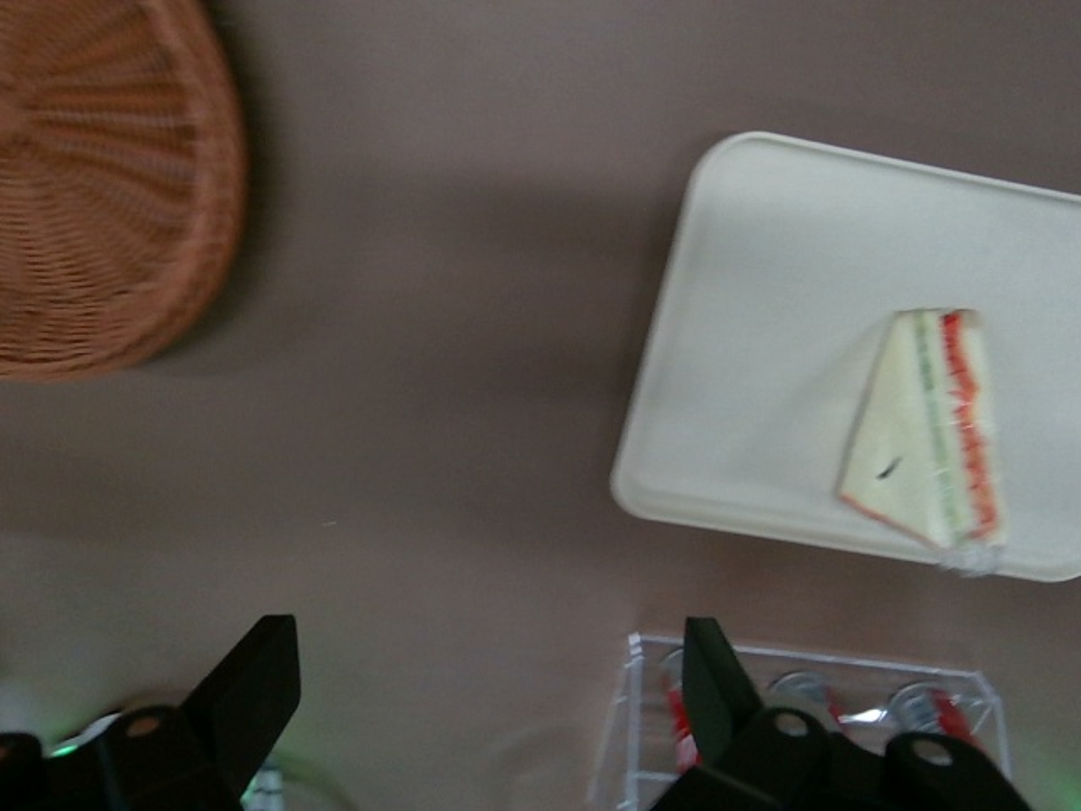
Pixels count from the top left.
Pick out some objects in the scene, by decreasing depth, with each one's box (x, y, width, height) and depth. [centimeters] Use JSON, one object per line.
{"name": "clear plastic container", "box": [588, 634, 422, 177], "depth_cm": 59.8}
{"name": "red and silver can", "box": [887, 683, 89, 62], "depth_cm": 57.2}
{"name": "red and silver can", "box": [767, 671, 74, 59], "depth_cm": 56.6}
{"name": "white tray", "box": [613, 133, 468, 448], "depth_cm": 39.7}
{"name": "wrapped sandwich", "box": [839, 309, 166, 264], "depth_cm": 37.7}
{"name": "brown wicker basket", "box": [0, 0, 247, 380], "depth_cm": 37.0}

